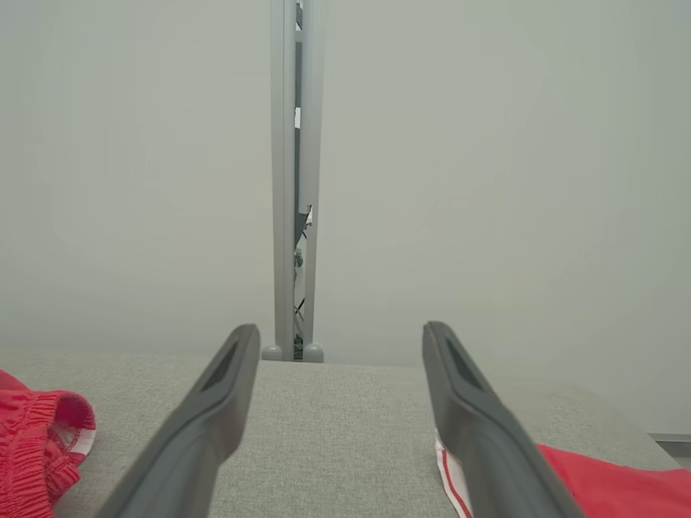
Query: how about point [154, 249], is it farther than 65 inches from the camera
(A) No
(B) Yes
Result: (A) No
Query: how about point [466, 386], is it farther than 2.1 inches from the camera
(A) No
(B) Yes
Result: (B) Yes
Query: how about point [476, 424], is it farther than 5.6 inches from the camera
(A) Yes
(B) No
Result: (B) No
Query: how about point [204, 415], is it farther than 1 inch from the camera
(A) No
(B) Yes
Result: (B) Yes
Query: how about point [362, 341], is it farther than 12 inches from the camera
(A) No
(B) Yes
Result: (B) Yes
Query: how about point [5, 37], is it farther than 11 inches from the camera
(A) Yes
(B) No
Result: (A) Yes
